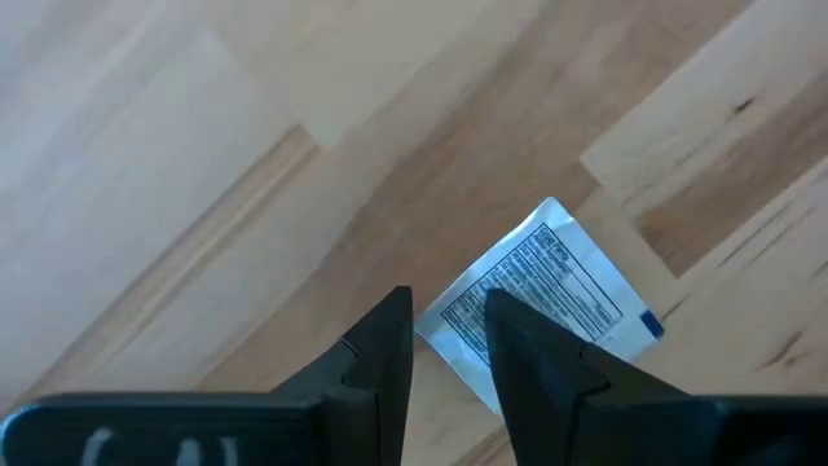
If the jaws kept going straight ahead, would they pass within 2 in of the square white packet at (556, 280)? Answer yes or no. Yes.
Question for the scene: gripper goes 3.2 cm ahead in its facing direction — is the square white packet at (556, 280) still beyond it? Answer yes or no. No.
